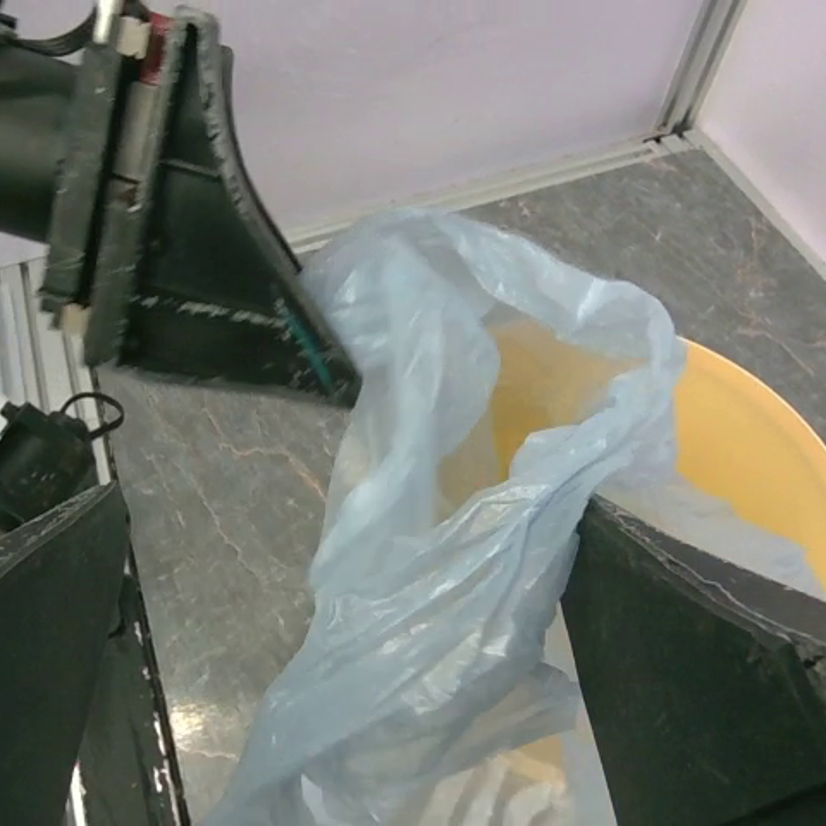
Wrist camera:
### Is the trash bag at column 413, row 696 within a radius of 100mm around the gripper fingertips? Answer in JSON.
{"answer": true}

